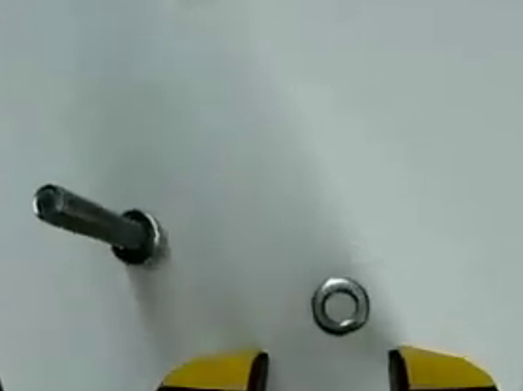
Is a right pan the correct fix for the silver washer at pixel (x=340, y=285) being off-centre?
yes

If you were aiming the camera, would you swing it right or left to put the silver washer at pixel (x=340, y=285) dead centre?
right

